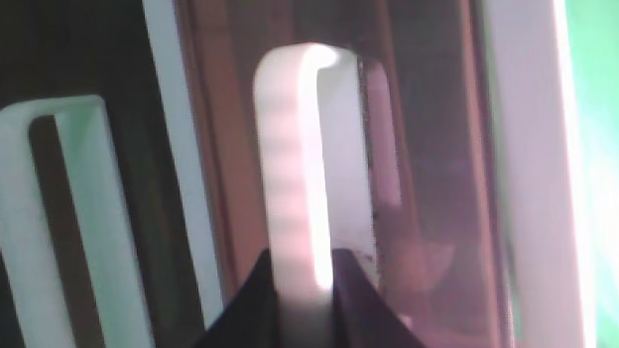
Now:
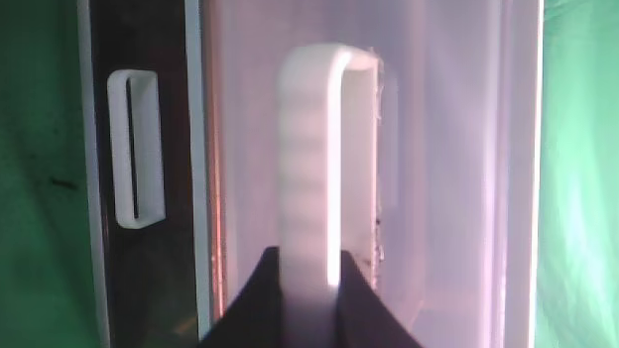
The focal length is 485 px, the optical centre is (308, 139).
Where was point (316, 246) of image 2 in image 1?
moved
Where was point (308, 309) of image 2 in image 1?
moved
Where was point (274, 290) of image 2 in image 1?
on the gripper
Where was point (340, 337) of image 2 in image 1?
on the gripper
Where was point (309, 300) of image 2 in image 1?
moved
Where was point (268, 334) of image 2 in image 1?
on the gripper
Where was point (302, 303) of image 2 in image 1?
moved
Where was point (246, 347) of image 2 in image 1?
on the gripper
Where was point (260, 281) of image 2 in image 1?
on the gripper
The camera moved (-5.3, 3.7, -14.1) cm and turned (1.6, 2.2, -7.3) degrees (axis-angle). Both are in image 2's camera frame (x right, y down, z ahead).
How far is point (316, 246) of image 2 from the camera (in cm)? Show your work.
Match in image 1: it moved, so can't triangulate
Depth by eye ~ 9.2 cm
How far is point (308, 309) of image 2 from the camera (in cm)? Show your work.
Match in image 1: it moved, so can't triangulate
Depth by eye ~ 9.3 cm
